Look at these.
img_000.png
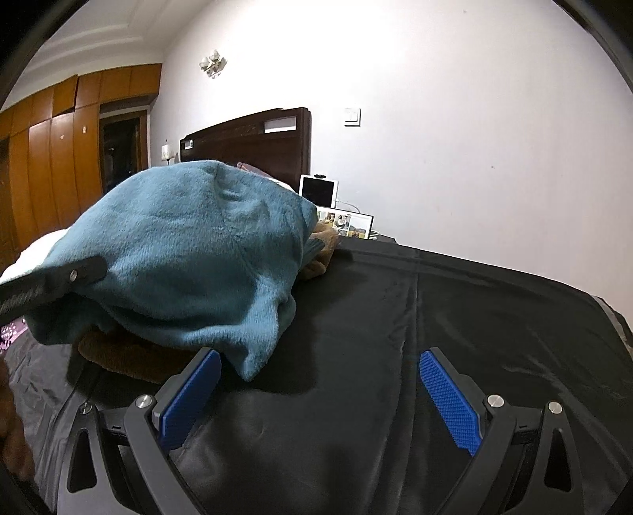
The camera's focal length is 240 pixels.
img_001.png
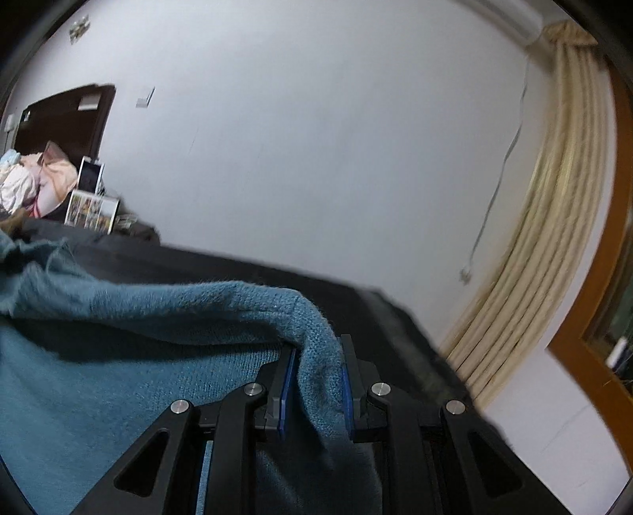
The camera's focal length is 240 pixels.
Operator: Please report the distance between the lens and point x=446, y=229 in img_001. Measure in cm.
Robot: The distance from the camera to point x=446, y=229 in img_001 is 86.9 centimetres.
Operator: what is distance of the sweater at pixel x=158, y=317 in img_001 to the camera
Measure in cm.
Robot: The camera sees the sweater at pixel x=158, y=317 in img_001 at a depth of 9.4 centimetres.
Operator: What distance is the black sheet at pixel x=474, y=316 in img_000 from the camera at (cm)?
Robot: Seen from the camera, the black sheet at pixel x=474, y=316 in img_000 lies at a depth of 28.3 centimetres.
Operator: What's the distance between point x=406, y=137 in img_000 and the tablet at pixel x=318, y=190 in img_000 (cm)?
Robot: Going straight from point x=406, y=137 in img_000 to the tablet at pixel x=318, y=190 in img_000 covers 45.2 centimetres.
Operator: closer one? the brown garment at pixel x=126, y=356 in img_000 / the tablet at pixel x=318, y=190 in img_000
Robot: Comparing the brown garment at pixel x=126, y=356 in img_000 and the tablet at pixel x=318, y=190 in img_000, the smaller distance from the camera belongs to the brown garment.
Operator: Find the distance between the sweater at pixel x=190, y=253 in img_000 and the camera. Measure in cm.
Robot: Seen from the camera, the sweater at pixel x=190, y=253 in img_000 lies at a depth of 18.4 centimetres.
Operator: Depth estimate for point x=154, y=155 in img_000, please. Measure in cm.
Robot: Point x=154, y=155 in img_000 appears at a camera distance of 264.0 centimetres.
